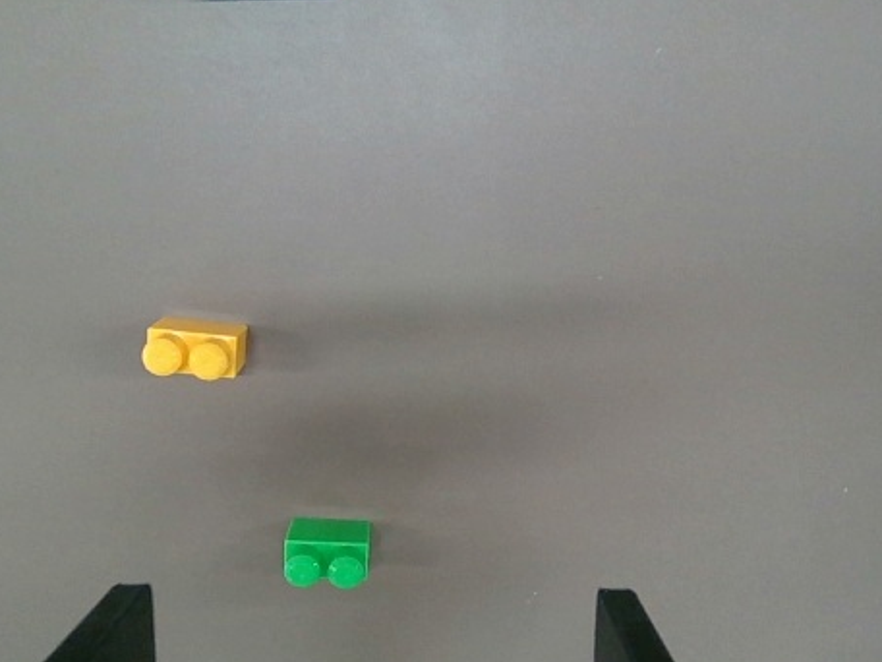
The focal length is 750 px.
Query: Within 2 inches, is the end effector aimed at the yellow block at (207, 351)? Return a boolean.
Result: False
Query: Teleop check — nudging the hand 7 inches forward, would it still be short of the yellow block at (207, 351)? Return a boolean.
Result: True
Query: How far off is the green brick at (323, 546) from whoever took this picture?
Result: 22 inches
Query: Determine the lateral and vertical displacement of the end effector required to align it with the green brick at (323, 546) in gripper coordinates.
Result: Left: 3 inches, down: 6 inches
